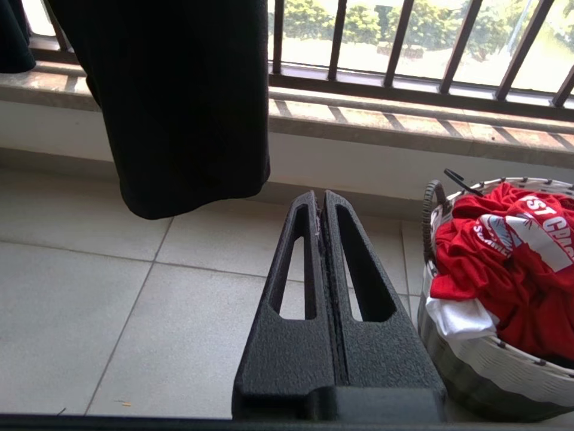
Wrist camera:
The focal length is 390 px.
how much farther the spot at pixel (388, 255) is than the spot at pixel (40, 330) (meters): 0.20
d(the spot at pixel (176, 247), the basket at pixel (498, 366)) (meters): 0.70
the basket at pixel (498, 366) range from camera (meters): 0.51
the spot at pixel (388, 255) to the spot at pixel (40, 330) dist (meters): 0.78
